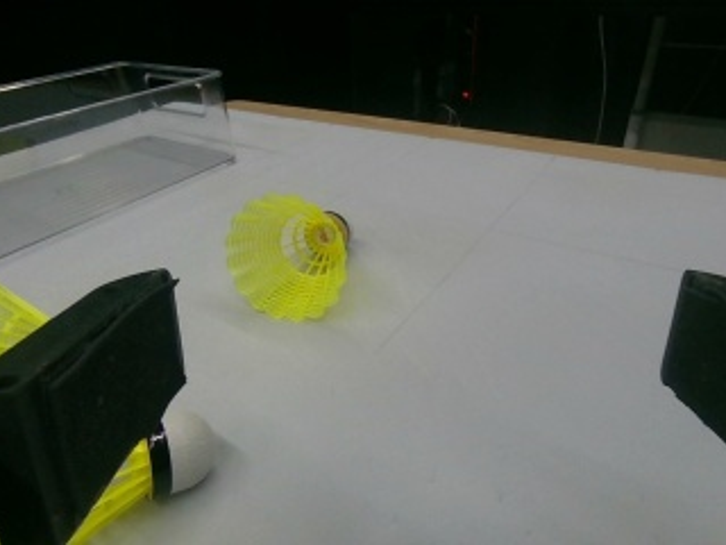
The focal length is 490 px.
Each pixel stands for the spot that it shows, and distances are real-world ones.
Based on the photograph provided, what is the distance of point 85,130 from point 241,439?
25.3 centimetres

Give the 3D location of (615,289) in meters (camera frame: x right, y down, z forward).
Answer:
(0.133, 0.009, 0.253)

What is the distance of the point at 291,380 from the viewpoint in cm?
21.5

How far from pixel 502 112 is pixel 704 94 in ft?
2.008

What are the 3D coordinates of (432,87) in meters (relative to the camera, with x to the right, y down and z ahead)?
(0.247, -0.655, 1.737)

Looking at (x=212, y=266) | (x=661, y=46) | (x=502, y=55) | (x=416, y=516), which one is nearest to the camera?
(x=416, y=516)

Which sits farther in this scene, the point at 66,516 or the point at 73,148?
the point at 73,148

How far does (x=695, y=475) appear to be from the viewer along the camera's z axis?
0.538ft

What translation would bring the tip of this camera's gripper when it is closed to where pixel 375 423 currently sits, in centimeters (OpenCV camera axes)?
(-0.8, 5.2, 8.0)

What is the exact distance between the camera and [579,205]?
1.091 ft

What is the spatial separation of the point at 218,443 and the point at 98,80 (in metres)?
0.418

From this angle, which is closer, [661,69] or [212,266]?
[212,266]

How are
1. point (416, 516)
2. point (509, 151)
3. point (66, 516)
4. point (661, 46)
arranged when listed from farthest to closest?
point (661, 46) > point (509, 151) > point (416, 516) > point (66, 516)

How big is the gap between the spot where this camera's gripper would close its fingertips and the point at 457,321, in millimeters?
134

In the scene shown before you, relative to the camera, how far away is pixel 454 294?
0.259 meters

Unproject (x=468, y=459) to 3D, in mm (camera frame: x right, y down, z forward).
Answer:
(38, 67, 176)

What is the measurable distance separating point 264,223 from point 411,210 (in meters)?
0.127

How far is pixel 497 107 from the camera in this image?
1.722 m

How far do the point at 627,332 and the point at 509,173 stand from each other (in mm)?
194

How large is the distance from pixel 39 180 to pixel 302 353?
0.225 metres

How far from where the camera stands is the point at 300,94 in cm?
135.4

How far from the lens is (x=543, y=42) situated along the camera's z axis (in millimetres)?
1508

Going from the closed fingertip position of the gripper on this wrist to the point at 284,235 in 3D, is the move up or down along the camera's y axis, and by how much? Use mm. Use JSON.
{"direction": "up", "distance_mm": 26}

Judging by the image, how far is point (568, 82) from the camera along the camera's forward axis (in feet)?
4.901

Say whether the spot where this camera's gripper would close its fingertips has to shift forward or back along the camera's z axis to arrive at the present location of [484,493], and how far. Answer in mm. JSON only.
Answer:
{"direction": "forward", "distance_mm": 52}

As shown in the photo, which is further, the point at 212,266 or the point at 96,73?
the point at 96,73

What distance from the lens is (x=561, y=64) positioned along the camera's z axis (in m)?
1.489
